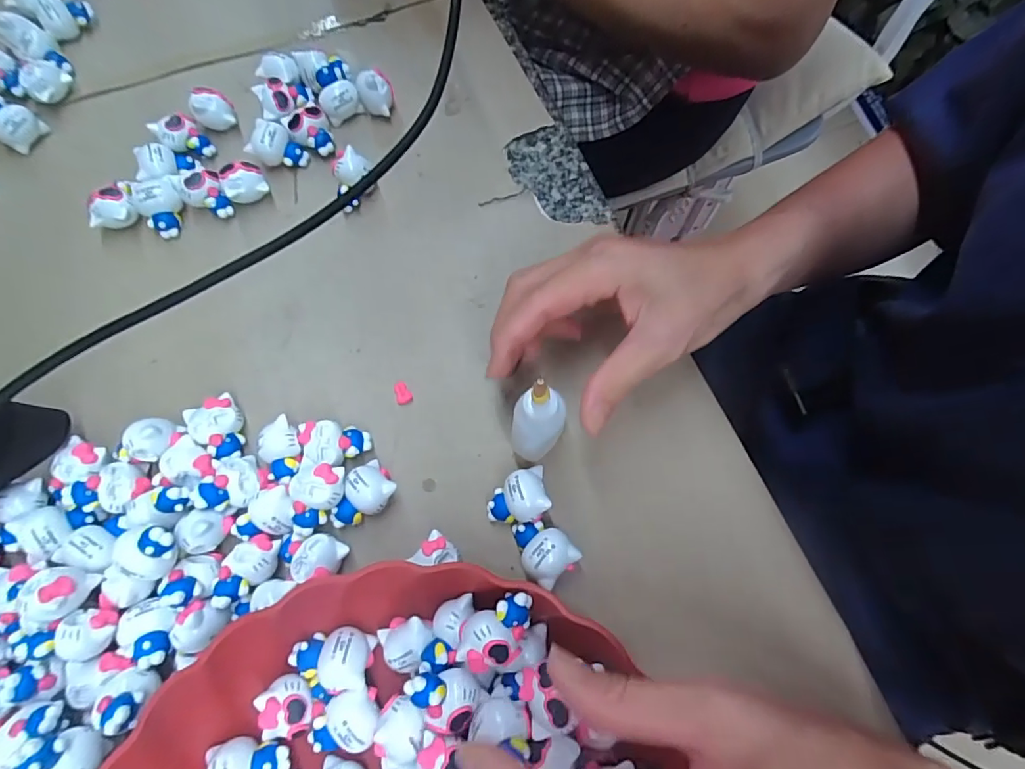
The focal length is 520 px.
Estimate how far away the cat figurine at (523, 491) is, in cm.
26.5
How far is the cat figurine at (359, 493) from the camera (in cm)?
26.4
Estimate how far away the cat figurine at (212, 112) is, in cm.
33.7
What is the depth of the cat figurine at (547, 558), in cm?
25.8
